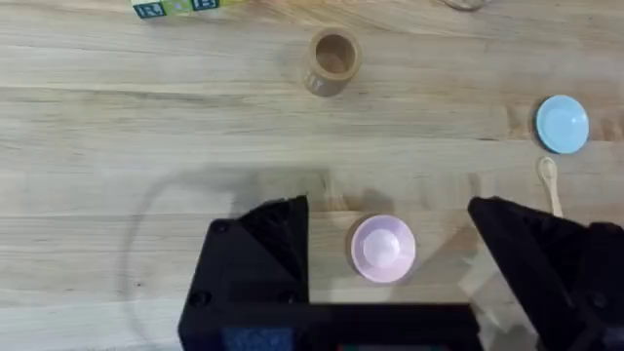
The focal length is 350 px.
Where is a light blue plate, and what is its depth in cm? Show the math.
Pixel: (563, 124)
Endpoints: (560, 95), (560, 153)
Span in the image = 153 - 95 = 58 px
True span ≈ 7.9 cm
Depth = focal length * true span / span in the image = 350 * 7.9 / 58 = 47.7 cm
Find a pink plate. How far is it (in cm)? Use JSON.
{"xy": [382, 248], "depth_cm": 42.7}
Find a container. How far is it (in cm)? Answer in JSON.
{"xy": [333, 60], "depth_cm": 41.9}
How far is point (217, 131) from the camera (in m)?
0.411
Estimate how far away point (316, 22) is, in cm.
44.0
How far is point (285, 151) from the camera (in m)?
0.422
